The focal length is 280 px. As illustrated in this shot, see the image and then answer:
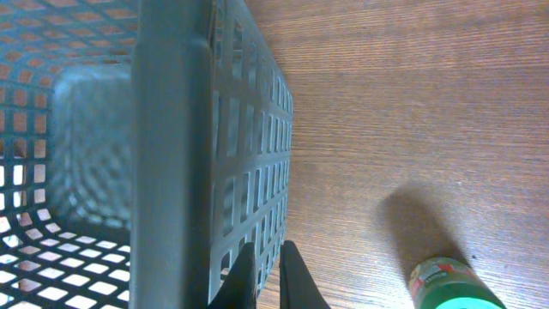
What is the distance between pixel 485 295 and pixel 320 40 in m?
0.285

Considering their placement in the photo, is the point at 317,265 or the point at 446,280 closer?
the point at 446,280

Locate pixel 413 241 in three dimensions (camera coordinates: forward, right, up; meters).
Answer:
(0.297, 0.152, -0.094)

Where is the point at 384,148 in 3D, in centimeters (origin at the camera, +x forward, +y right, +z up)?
(30.3, 12.3, 0.5)

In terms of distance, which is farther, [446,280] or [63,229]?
[63,229]

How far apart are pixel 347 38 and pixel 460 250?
0.255 meters

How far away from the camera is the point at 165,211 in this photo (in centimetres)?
6.4

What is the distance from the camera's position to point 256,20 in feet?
1.122

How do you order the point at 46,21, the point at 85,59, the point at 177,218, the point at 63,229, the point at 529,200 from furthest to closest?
the point at 63,229 → the point at 85,59 → the point at 529,200 → the point at 46,21 → the point at 177,218

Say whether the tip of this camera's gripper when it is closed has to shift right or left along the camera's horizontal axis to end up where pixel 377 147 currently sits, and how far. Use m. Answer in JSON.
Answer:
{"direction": "right", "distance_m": 0.116}

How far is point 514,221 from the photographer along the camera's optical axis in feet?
0.885

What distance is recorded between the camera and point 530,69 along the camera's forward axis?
26.3 centimetres

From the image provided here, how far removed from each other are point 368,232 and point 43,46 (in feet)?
1.287

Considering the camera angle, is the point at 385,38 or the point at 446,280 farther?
the point at 385,38

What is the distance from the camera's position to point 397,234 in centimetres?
30.2

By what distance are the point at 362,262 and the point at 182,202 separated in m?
0.300

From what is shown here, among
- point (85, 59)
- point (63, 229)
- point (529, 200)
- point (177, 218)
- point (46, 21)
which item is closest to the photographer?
point (177, 218)

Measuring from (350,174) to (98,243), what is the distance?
1.083ft

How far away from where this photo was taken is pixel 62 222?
0.389 m

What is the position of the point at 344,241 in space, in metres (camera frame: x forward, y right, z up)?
(0.319, 0.083, -0.101)

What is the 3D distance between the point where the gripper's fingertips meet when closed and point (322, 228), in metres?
0.244

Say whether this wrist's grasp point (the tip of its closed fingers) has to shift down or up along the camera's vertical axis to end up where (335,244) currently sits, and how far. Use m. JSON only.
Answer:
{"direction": "down", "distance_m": 0.070}

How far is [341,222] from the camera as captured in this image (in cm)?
31.9

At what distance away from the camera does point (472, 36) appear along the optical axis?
0.276 meters

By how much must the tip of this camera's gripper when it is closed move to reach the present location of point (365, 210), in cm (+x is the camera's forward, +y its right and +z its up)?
(21.6, 10.5, -2.9)

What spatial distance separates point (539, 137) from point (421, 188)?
0.371 ft

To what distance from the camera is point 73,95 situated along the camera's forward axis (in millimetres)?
374
